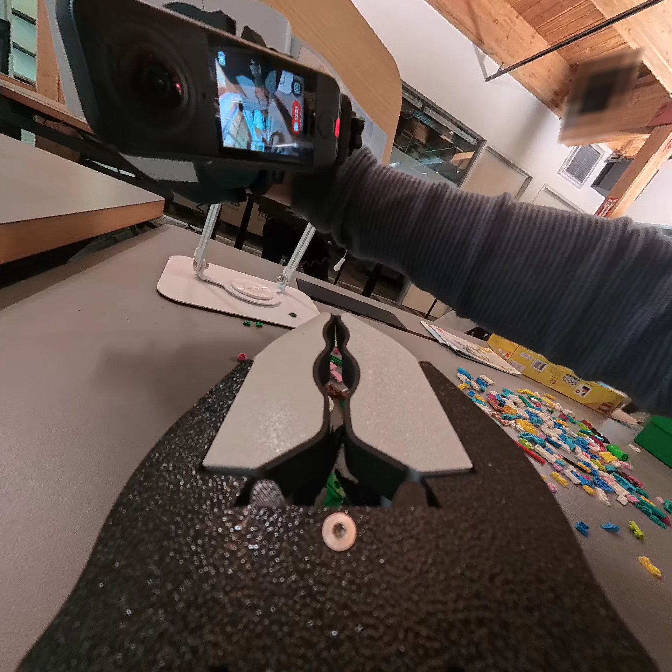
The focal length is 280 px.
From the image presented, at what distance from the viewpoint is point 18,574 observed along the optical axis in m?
0.10

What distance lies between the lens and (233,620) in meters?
0.04

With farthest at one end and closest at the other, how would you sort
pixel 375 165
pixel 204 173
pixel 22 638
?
pixel 375 165
pixel 204 173
pixel 22 638

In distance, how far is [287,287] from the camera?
0.51 metres

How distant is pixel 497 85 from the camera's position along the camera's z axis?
11.203 feet

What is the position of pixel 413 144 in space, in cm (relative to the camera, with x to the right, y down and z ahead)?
(100.0, -247.3, 363.8)

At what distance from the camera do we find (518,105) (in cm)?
356.6

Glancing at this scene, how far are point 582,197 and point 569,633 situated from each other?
6077 mm

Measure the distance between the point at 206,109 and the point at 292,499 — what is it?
19.3 centimetres

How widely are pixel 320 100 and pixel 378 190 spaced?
0.07m

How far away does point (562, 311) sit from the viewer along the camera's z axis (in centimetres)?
19.0

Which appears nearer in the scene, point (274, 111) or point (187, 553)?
point (187, 553)

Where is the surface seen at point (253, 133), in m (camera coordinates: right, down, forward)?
(-0.036, -0.089, 0.123)

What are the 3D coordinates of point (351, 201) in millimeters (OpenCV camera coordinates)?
(12, -98, 205)

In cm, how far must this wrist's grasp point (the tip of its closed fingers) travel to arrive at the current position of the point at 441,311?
510.1

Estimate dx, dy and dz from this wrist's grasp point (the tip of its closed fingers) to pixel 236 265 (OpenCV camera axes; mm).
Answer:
(-184, -121, 375)

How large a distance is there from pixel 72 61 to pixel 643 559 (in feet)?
1.58

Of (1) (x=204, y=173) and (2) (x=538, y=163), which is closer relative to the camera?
(1) (x=204, y=173)

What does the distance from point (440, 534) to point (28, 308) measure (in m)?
0.30

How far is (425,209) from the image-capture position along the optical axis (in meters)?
0.20

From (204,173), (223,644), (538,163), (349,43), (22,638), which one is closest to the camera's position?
(223,644)

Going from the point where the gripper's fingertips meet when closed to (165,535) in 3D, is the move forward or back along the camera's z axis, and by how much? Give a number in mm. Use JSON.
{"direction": "back", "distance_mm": 92}

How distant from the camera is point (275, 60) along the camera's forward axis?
118 millimetres

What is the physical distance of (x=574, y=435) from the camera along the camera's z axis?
45.7cm

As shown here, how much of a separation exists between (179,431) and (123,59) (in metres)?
0.12

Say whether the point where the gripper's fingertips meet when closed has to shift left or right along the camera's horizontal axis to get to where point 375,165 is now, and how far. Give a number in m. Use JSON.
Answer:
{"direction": "right", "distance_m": 0.029}

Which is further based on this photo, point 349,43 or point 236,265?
point 236,265
